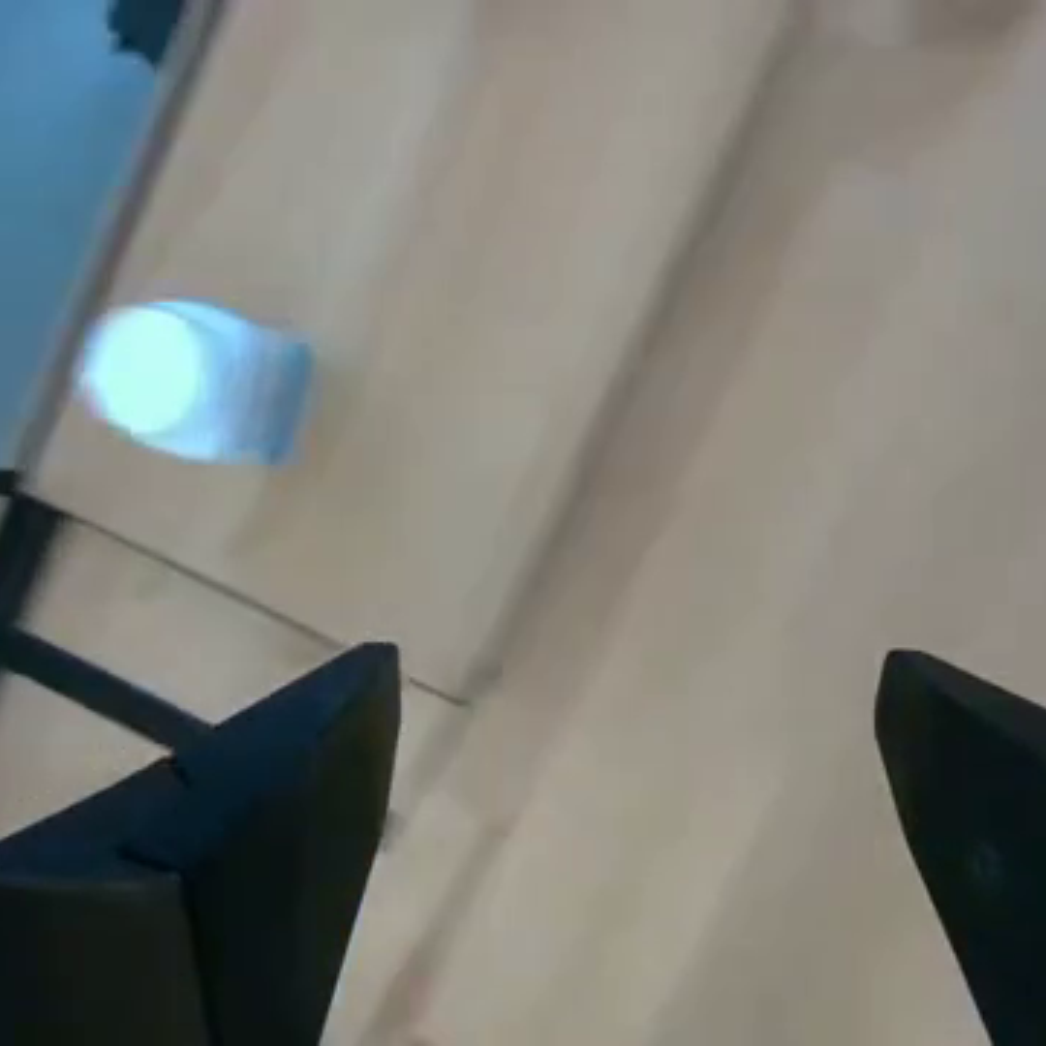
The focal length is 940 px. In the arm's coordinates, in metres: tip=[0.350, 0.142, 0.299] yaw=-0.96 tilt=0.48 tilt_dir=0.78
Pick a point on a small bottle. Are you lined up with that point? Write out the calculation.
Small bottle: at (190, 376)
Spot straight below the gripper: (643, 661)
Gap right in the picture ~ -0.137 m
Gap up in the picture ~ 0.089 m
Picture right, in the arm's axes = (cos(yaw), sin(yaw)) = (cos(-0.96), sin(-0.96)) = (0.574, -0.819)
Picture up, in the arm's axes = (-sin(yaw), cos(yaw)) = (0.819, 0.574)
Move = gap right * picture right + gap up * picture up = -0.137 * (0.574, -0.819) + 0.089 * (0.819, 0.574) = (-0.006, 0.163) m
New position = tip + move = (0.350, 0.142) + (-0.006, 0.163) = (0.344, 0.305) m
Distance to move = sqrt((-0.006)**2 + 0.163**2) = 0.163 m
Lined up (within 0.02 m)? 0.163 >= 0.02, so no
